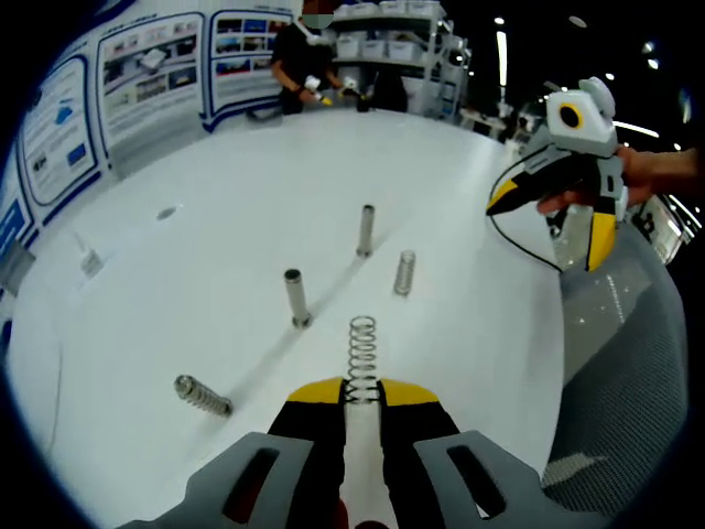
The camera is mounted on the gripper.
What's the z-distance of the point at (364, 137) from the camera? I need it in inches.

About 25.9 inches

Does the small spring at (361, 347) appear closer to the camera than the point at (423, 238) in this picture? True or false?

True

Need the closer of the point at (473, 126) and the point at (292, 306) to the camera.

The point at (292, 306)

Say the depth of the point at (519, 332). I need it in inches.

About 7.6 inches

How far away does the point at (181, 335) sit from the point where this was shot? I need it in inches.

About 6.4 inches

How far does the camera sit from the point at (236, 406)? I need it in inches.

About 5.2 inches

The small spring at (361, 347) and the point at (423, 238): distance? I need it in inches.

About 6.7 inches

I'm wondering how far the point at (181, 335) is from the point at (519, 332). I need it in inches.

About 13.0 inches

